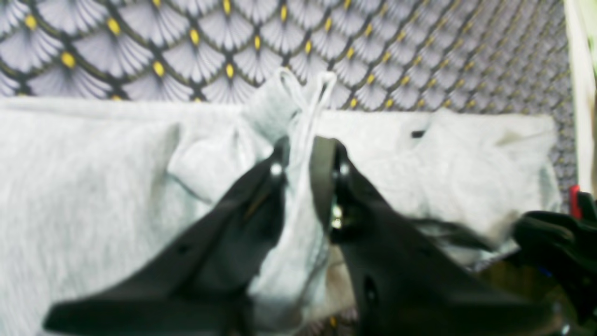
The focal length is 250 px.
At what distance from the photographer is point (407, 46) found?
22.5 cm

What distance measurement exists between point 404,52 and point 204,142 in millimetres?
189

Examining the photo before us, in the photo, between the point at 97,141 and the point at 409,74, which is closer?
the point at 97,141

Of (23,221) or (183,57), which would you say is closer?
(23,221)

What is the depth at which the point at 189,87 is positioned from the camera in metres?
0.148

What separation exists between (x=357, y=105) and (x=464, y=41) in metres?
0.165

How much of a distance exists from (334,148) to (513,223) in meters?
0.224

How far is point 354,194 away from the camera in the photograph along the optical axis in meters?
0.084

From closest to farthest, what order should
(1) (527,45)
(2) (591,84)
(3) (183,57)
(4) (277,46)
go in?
(3) (183,57) < (4) (277,46) < (1) (527,45) < (2) (591,84)

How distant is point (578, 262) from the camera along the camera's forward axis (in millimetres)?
194

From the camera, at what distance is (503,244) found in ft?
0.748

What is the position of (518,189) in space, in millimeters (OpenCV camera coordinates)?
(200, 18, 233)

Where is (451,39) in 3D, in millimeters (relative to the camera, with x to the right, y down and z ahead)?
(150, -133, 254)

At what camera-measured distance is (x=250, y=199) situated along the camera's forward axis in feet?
0.264

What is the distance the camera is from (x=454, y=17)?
0.258m

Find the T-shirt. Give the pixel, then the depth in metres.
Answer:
(93,186), 0.112 metres

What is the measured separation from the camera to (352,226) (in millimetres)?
85

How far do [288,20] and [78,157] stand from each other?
0.148 m
